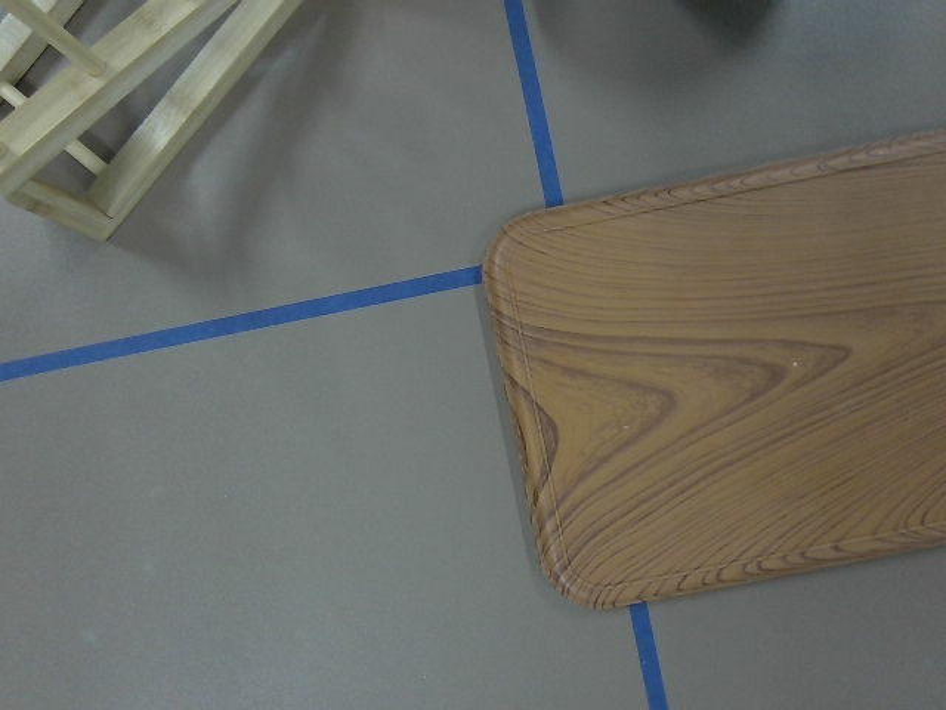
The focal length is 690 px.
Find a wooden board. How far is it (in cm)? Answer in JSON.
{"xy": [739, 385], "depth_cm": 35.6}
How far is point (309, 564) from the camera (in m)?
0.374
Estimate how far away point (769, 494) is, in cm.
35.4
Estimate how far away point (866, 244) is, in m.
0.358
